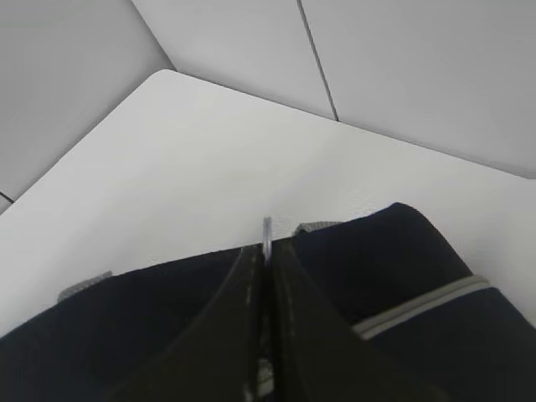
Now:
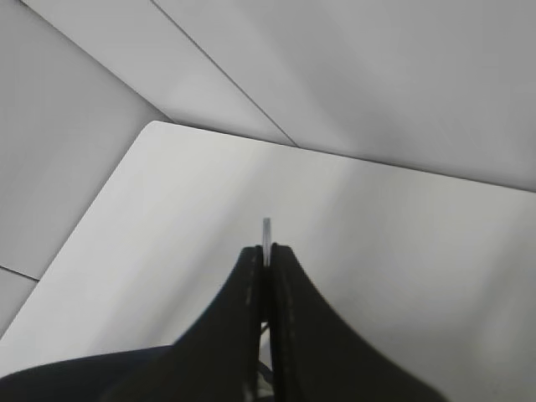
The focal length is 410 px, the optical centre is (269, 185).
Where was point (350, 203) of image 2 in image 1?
[392, 173]
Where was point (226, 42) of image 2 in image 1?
[337, 12]
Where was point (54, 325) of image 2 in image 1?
[41, 247]
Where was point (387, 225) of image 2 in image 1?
[427, 194]
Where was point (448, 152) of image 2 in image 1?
[498, 143]
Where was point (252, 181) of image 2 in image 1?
[288, 143]
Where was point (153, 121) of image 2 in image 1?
[164, 69]
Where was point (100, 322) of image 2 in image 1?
[106, 247]
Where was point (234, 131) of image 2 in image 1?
[264, 98]
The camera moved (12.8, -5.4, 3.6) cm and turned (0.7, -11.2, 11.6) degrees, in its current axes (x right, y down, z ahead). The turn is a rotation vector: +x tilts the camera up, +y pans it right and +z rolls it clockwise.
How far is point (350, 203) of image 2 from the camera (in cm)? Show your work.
Same point in image 1: (392, 173)
Lens distortion: small
With the camera's turn undone = (392, 173) rotated by (-0.7, 11.2, -11.6) degrees = (480, 142)
Parallax in x = 480 - 350 = 130 px
Pixels from centre = 480 - 269 = 211 px
Depth = (focal length · move right - pixels from centre · move ahead) / parallax = (410 · 12.8 - 211 · 3.6) / 130 = (5248 - 759.6) / 130 = 4488.4 / 130 = 34.5 cm
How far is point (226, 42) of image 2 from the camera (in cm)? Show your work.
Same point in image 1: (337, 12)
Lens distortion: small
With the camera's turn undone = (337, 12) rotated by (-0.7, 11.2, -11.6) degrees = (384, -8)
Parallax in x = 384 - 226 = 158 px
Pixels from centre = 384 - 269 = 115 px
Depth = (focal length · move right - pixels from centre · move ahead) / parallax = (410 · 12.8 - 115 · 3.6) / 158 = (5248 - 414) / 158 = 4834 / 158 = 30.6 cm
